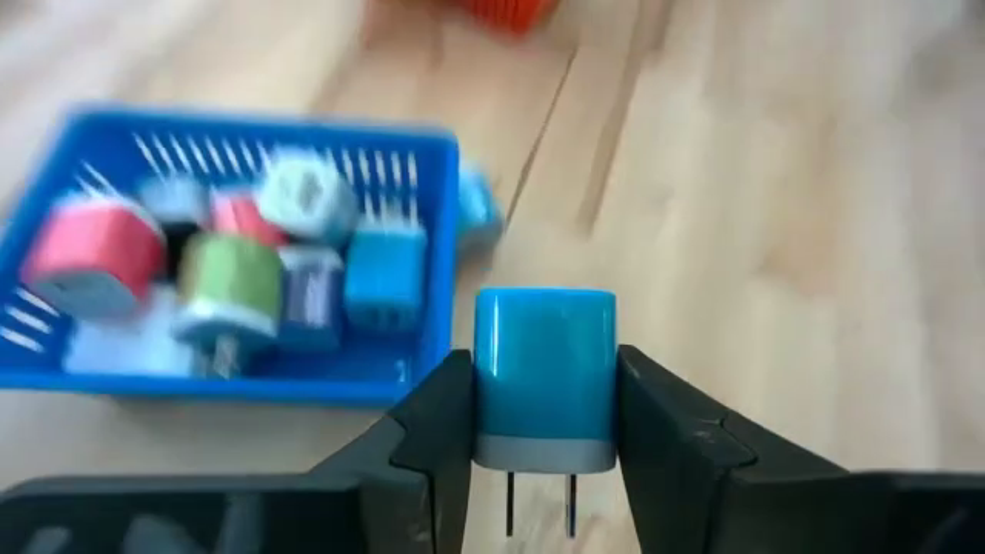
(1) How wide must the gripper open to fit around the small teal-blue block at pixel (385,263)? Round it.
Solution: Approximately 3 centimeters
(2) What is the depth value of the small blue charger plug at pixel (545,328)? Round it.
Solution: Approximately 9 centimeters
(3) Work out how far the small teal-blue block at pixel (385,263) is from the camera's viewpoint. Round it.
Solution: Approximately 21 centimeters
